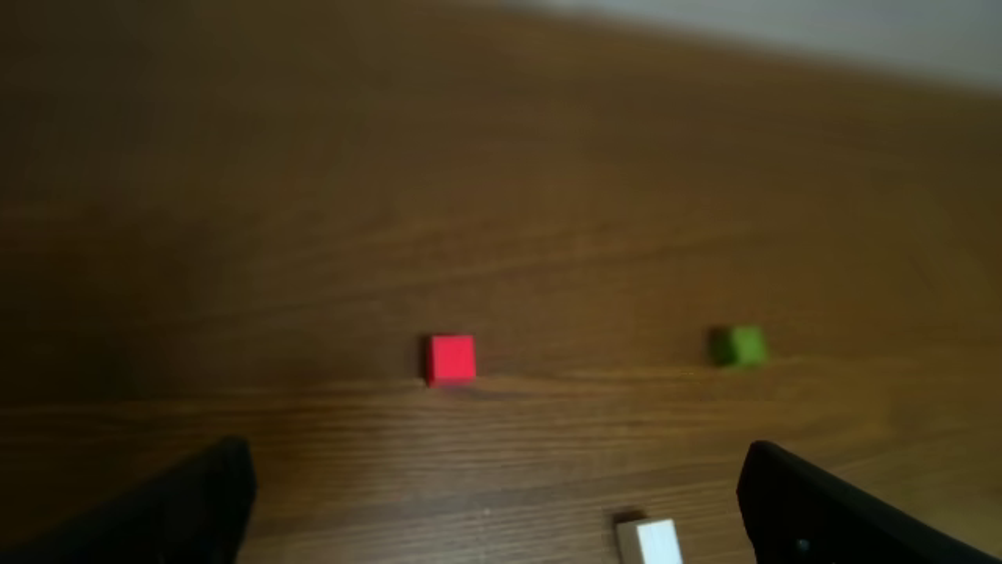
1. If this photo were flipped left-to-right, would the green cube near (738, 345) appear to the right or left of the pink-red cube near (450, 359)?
Left.
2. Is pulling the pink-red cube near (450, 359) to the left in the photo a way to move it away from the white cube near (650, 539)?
Yes.
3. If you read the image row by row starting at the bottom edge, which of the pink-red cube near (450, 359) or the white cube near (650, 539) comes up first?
The white cube.
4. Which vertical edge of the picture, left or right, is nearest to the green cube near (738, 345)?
Right.
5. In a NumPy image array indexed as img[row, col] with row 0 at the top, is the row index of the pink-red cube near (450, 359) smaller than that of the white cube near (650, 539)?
Yes.
